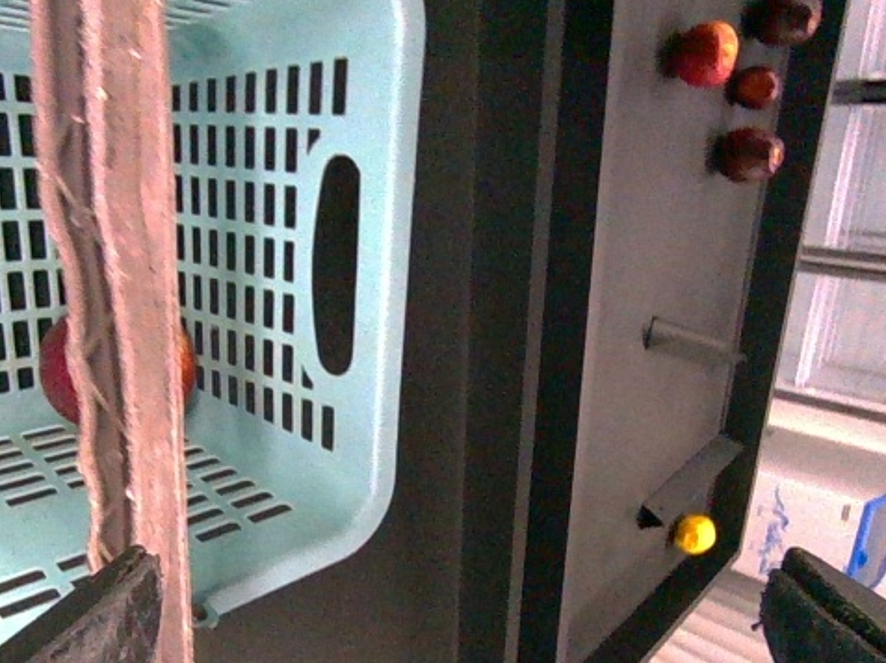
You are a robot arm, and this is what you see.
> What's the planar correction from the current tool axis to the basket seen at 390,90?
0.009 m to the left, then 0.029 m up
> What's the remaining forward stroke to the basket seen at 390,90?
around 0.284 m
